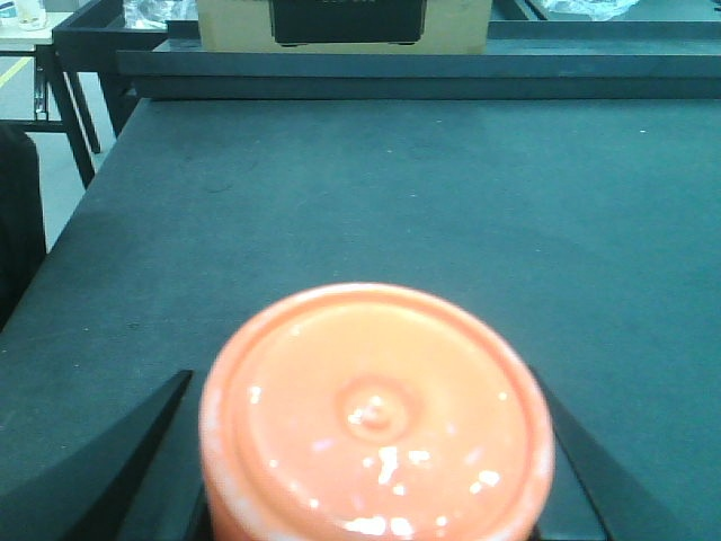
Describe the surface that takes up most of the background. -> A dark green, speckled tabletop
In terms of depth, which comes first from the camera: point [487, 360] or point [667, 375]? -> Point [487, 360]
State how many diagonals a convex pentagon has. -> A convex pentagon has five diagonals.
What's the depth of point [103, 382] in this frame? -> 19.5 inches
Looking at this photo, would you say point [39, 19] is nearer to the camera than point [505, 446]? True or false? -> False
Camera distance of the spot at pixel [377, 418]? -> 3.4 inches
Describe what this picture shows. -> A shiny, round orange object is close to the camera above a dark green table, with a cardboard box and some clear plastic at the far side.
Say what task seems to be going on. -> Holding or moving a round object
